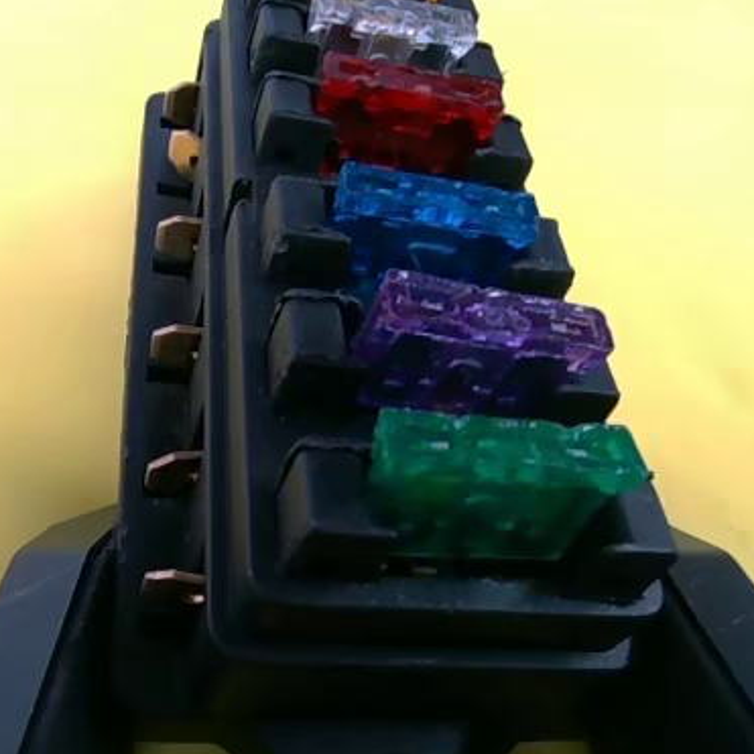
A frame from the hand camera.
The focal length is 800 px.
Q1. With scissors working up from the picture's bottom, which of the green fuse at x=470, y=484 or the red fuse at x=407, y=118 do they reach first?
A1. The green fuse.

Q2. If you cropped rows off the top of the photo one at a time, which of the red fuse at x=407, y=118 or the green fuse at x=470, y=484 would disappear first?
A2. The red fuse.

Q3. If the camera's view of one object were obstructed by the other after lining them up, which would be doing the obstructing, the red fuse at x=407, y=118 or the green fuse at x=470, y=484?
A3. The green fuse.

